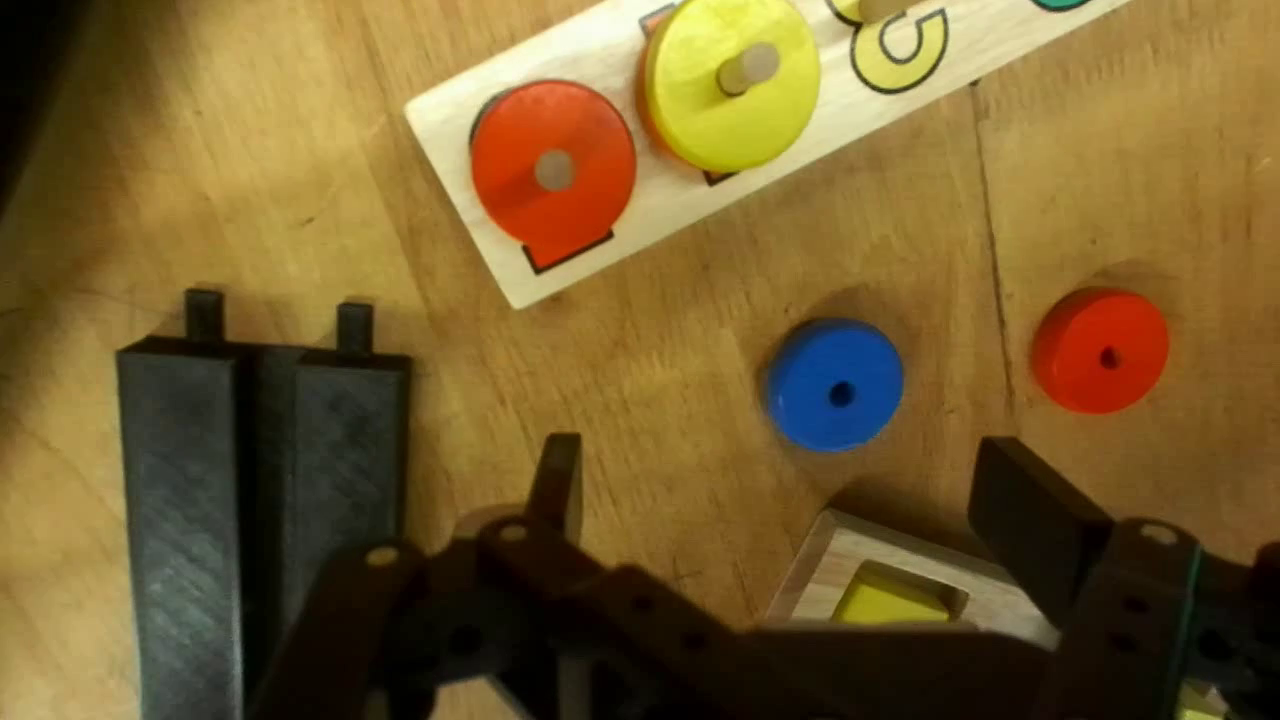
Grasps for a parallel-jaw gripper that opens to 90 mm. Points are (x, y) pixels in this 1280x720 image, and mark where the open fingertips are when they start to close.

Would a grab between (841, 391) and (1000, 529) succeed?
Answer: No

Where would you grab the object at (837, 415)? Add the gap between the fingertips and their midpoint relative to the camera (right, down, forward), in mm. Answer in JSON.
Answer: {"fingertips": [[756, 459], [893, 290]], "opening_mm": 60, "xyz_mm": [50, 4, 203]}

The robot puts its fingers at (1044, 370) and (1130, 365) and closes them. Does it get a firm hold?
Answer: No

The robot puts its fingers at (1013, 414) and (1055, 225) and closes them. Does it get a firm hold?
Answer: No

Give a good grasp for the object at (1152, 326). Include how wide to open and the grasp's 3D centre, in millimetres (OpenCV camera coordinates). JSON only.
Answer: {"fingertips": [[1046, 440], [1135, 254]], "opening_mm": 58, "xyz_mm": [130, -4, 213]}

